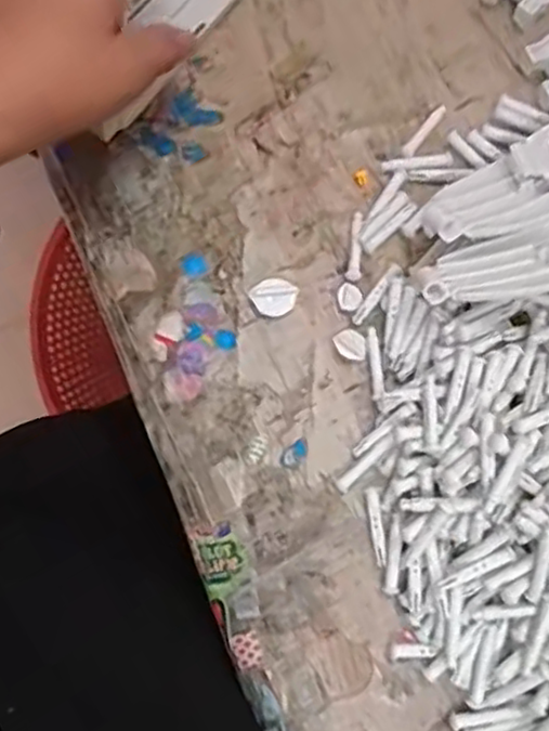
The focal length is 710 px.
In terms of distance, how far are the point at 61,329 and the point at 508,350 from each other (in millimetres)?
793

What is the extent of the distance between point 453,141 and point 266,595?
271 millimetres

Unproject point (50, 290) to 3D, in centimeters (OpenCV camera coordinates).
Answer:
(-30.8, -9.8, 100.9)

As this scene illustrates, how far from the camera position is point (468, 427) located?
1.103 feet

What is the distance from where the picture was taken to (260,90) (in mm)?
421

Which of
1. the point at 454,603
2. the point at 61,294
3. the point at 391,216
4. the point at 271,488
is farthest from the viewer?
the point at 61,294

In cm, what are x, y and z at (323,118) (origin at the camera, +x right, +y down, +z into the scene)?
(2.8, -13.7, 41.5)

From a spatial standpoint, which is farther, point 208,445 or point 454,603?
point 208,445

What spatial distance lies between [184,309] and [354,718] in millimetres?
222

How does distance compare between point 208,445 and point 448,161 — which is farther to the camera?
point 448,161

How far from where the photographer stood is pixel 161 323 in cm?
38.0

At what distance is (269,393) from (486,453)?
0.374ft

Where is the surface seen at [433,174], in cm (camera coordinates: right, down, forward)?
(8.9, -10.4, 40.4)

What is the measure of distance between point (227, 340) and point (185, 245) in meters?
0.06

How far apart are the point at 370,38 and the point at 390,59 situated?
0.02 meters

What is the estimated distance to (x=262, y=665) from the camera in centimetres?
33.3

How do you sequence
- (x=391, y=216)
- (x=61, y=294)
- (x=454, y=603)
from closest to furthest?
1. (x=454, y=603)
2. (x=391, y=216)
3. (x=61, y=294)

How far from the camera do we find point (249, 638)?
13.23 inches

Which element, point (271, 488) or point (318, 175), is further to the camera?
point (318, 175)

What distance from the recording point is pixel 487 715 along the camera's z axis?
31.9 cm

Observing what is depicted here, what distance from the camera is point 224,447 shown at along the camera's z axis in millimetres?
361

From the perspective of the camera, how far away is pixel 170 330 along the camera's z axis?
1.242ft

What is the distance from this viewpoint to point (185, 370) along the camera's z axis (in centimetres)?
37.1
